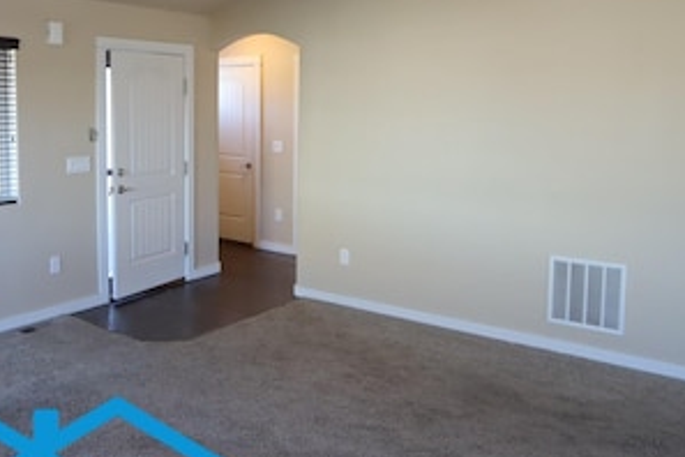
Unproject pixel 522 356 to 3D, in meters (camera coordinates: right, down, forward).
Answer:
(1.04, 0.75, 4.42)

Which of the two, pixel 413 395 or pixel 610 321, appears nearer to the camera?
pixel 413 395

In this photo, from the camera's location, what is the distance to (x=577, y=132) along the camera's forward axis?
4.28 metres

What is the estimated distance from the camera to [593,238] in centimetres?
436

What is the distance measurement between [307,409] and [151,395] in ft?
2.65

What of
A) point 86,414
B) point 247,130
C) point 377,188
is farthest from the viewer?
point 247,130

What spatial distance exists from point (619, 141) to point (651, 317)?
102cm

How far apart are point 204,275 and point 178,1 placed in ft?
7.83

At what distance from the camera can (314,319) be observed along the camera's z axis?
4.84 m

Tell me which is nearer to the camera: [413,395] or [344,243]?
[413,395]

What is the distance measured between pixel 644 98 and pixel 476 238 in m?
1.30

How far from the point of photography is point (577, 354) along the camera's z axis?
14.7ft

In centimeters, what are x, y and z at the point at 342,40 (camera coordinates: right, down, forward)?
(-2, -140, 485)

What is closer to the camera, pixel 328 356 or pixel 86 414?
pixel 86 414

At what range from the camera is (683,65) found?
3969 millimetres

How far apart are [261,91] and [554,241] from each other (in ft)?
11.4

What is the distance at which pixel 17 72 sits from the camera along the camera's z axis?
3993 mm

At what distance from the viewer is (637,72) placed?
408 cm

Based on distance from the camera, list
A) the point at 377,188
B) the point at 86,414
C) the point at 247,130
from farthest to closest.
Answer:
1. the point at 247,130
2. the point at 377,188
3. the point at 86,414

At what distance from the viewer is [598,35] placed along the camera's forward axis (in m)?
4.13

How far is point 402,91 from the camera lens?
472 cm

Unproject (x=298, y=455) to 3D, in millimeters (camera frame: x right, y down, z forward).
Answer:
(-217, 968, 2994)

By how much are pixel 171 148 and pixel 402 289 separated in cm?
213
